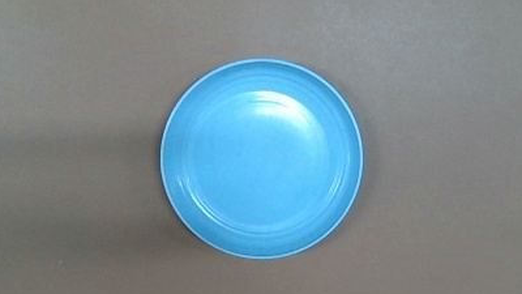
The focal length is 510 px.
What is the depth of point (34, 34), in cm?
49.6
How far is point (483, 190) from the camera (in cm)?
52.1
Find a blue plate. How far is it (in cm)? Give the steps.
Pixel: (261, 161)
Edge pixels: (159, 159), (363, 159)
Size in pixels = 363 − 159 = 204 px
True size ≈ 19.9 cm
Depth = focal length × true size / size in pixels = 510 × 19.9 / 204 = 49.8 cm
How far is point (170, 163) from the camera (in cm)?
50.1
